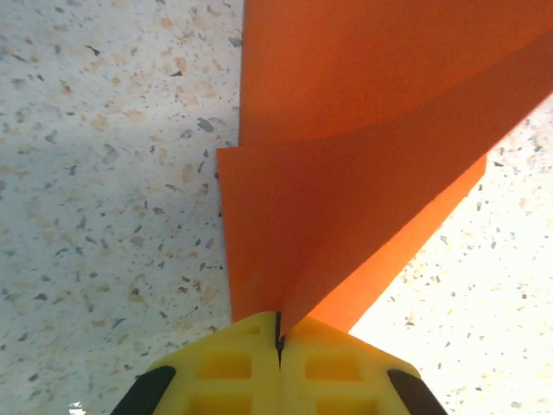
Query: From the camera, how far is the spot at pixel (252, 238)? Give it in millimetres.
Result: The camera is 100 mm from the spot at pixel (252, 238).
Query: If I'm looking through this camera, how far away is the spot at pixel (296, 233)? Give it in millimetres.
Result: I'd estimate 98 mm.
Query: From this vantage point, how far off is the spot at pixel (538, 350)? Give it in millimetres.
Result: The camera is 138 mm from the spot at pixel (538, 350).
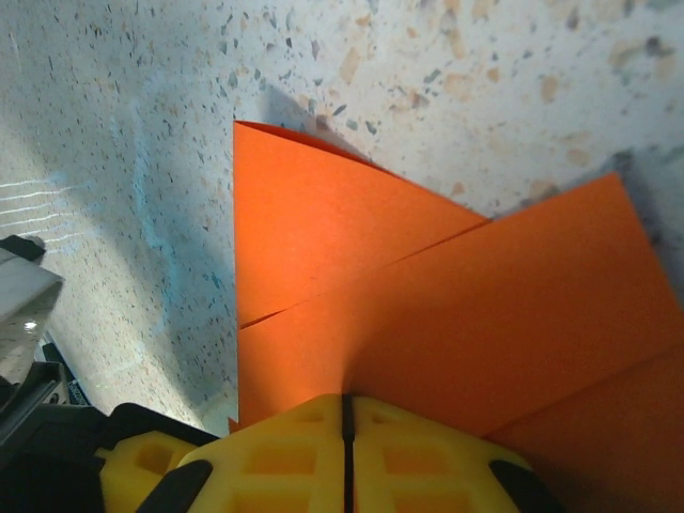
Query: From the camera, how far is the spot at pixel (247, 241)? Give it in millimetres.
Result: The camera is 95 mm from the spot at pixel (247, 241).
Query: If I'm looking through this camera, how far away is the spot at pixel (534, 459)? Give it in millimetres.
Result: I'd estimate 63 mm.
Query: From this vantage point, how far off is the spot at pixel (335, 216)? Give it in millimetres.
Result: The camera is 74 mm from the spot at pixel (335, 216).
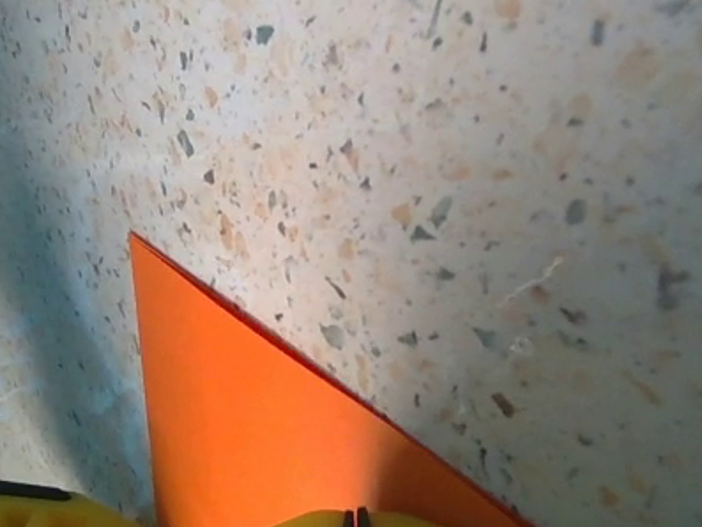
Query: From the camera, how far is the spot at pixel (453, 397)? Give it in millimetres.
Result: The camera is 78 mm from the spot at pixel (453, 397).
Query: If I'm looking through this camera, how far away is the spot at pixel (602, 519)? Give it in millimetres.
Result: I'd estimate 66 mm.
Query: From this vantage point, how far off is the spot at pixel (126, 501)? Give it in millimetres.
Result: The camera is 185 mm from the spot at pixel (126, 501).
